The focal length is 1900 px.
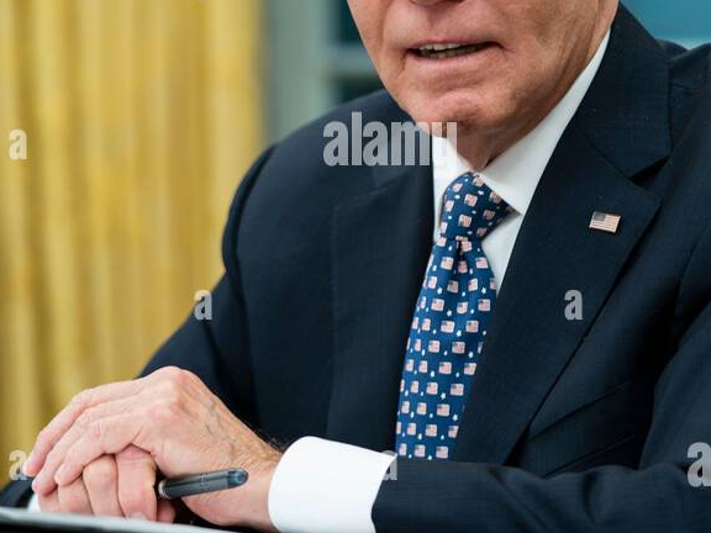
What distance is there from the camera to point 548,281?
165cm

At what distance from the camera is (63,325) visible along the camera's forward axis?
353 cm

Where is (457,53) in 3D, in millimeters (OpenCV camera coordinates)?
(93, -194, 1724)

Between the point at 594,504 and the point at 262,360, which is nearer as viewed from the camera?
the point at 594,504

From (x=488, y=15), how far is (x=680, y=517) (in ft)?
1.83

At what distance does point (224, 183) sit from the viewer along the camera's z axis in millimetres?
3478

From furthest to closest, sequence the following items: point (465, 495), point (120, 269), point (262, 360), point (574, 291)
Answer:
point (120, 269) > point (262, 360) > point (574, 291) > point (465, 495)

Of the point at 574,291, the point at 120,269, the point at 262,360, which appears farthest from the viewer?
the point at 120,269

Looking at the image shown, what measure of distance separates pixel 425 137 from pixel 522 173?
215 mm

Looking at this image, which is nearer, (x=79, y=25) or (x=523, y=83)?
(x=523, y=83)

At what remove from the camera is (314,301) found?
6.29 feet

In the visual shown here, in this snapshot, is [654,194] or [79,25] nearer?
[654,194]

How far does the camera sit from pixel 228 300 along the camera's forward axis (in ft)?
6.64

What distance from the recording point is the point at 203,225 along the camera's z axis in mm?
3523

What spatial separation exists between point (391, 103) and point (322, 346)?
0.30 m

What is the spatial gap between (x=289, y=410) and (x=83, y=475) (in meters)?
0.49

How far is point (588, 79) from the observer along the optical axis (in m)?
1.79

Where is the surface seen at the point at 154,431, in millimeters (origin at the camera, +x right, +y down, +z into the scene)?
(-150, 123, 1428)

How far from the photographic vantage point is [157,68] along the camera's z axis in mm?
3503

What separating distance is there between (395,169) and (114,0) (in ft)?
5.60

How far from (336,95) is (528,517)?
2.51 meters

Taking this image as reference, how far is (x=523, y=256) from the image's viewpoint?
1673 millimetres

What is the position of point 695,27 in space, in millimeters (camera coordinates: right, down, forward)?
(661, -464, 3674)
